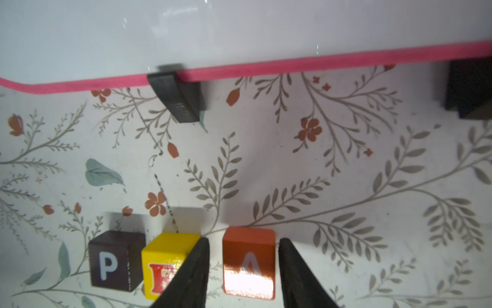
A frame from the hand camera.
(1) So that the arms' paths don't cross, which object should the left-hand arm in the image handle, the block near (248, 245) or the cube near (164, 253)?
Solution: The cube
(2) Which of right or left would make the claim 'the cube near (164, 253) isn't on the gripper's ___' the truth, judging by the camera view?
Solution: Right
